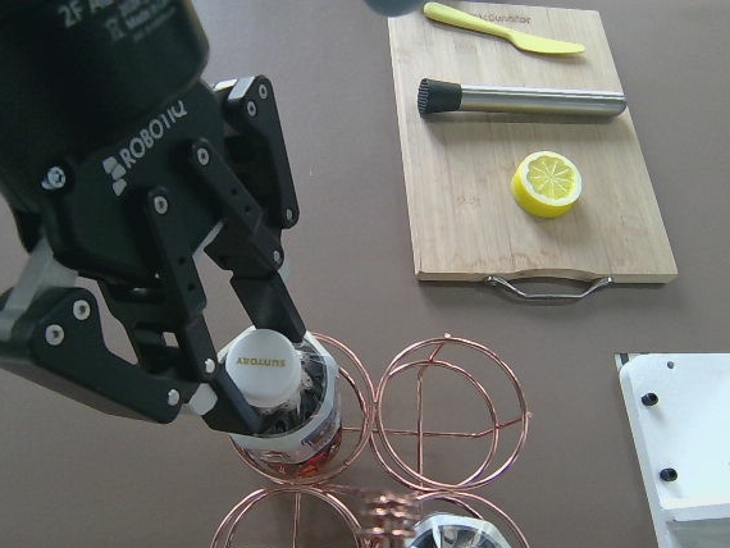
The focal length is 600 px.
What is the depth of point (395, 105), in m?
0.597
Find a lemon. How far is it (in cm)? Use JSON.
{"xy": [546, 185], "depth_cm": 53.7}
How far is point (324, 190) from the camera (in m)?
0.549
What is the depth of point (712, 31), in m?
0.694
